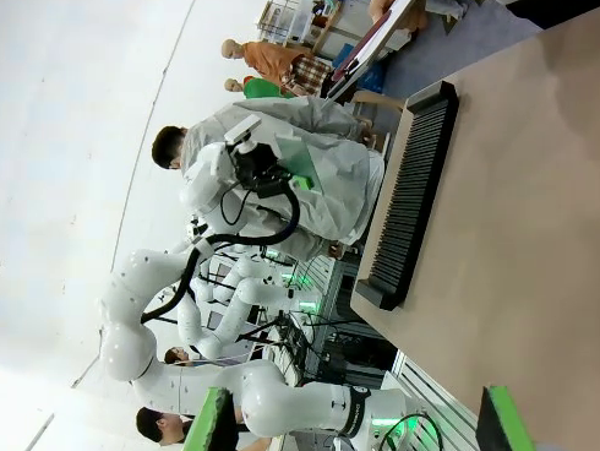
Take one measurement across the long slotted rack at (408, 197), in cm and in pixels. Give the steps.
Real size: about 47.7 cm
Edges: (377, 306), (441, 82)
Apparent size = sqrt((441 - 377)^2 + (306 - 82)^2) = 233 px
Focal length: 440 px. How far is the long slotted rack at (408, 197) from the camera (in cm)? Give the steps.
Distance from the camera = focal length * real size / apparent size = 440 * 47.7 / 233 = 90.1 cm
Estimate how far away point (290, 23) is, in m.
4.530
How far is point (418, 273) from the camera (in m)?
0.852
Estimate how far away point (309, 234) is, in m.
1.901
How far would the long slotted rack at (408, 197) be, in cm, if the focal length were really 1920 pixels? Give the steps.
Distance from the camera = focal length * real size / apparent size = 1920 * 47.7 / 233 = 393.1 cm
